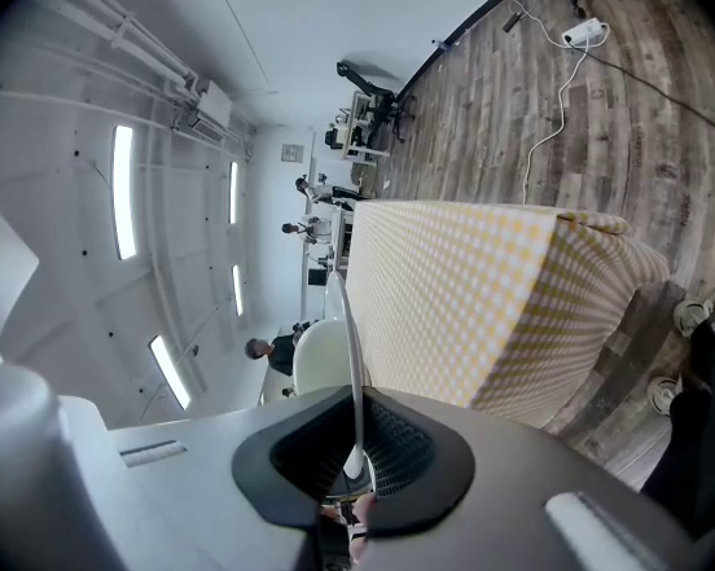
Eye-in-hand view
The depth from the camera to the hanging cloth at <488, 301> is 0.19 meters.
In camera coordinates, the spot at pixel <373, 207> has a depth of 0.74 meters.
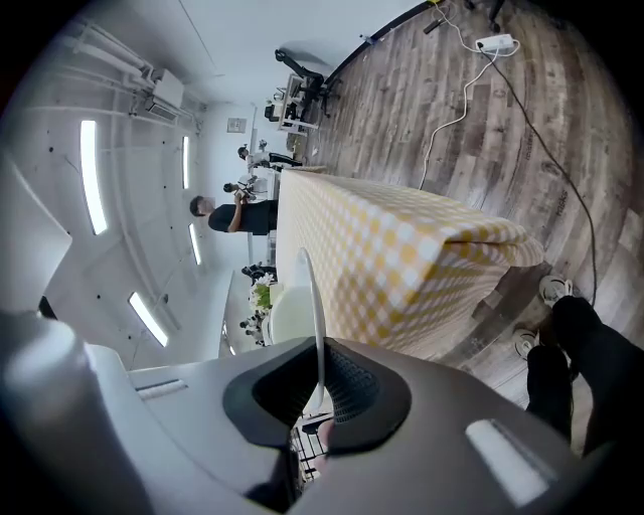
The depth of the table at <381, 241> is 0.12 meters.
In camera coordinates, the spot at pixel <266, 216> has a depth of 1.70 meters.
